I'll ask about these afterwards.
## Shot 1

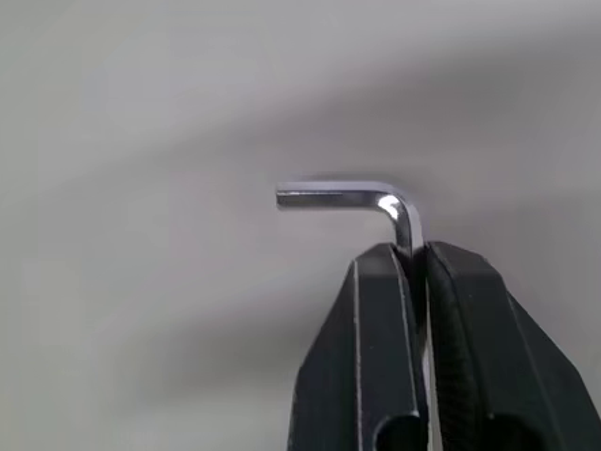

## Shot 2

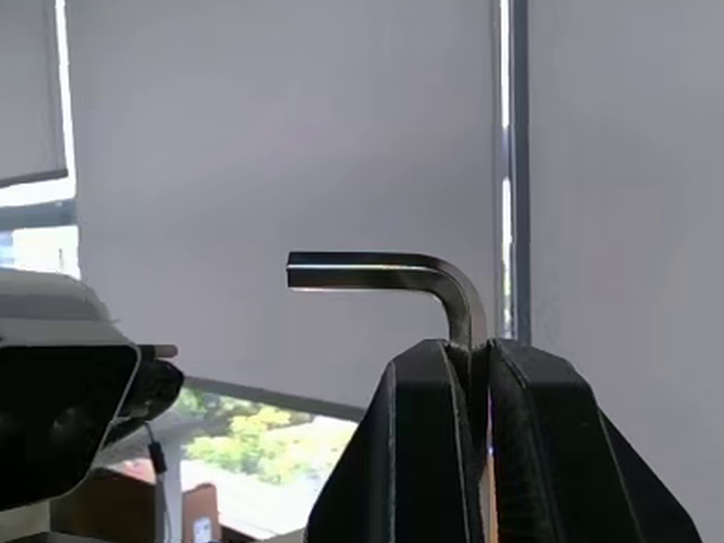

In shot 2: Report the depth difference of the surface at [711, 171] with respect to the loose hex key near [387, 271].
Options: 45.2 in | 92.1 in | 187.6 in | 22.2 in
22.2 in
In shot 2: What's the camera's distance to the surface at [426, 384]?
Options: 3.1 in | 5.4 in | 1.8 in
3.1 in
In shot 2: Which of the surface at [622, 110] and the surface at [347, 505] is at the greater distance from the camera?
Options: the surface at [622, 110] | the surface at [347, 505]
the surface at [622, 110]
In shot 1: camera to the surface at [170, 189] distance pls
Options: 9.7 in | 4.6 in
4.6 in
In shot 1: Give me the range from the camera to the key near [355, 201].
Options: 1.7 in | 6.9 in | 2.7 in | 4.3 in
4.3 in
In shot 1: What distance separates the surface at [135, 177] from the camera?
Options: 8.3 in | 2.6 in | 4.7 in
4.7 in
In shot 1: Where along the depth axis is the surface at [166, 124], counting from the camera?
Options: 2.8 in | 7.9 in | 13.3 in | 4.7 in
4.7 in
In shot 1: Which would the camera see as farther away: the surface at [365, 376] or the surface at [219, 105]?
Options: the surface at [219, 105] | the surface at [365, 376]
the surface at [219, 105]
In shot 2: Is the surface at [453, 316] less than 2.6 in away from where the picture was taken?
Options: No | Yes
No
